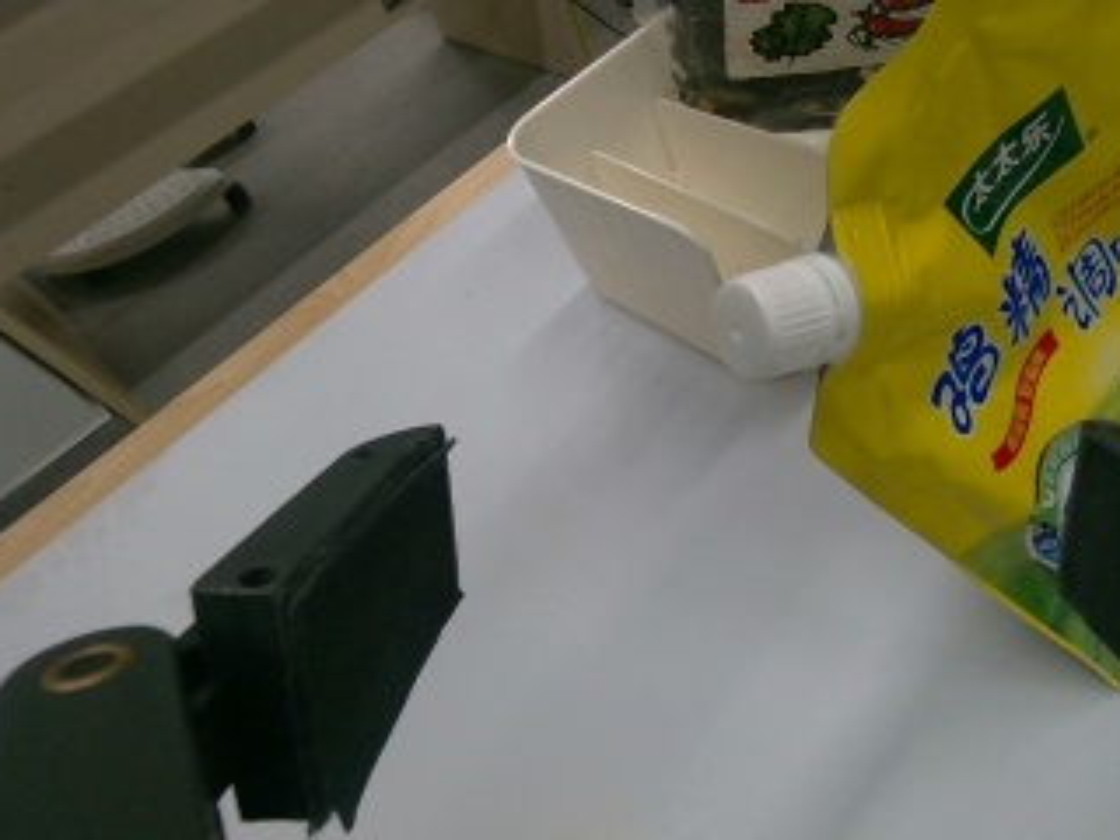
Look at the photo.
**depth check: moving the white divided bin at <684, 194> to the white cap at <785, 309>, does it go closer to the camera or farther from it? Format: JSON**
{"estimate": "closer"}

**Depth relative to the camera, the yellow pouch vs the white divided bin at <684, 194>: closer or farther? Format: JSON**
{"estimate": "closer"}

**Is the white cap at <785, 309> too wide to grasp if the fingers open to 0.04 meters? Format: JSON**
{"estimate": false}

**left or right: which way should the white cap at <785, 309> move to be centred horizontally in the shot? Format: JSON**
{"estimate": "left"}

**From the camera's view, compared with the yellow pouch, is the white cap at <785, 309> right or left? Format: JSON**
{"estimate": "left"}

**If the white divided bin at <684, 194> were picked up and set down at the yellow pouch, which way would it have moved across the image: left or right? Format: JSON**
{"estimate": "right"}

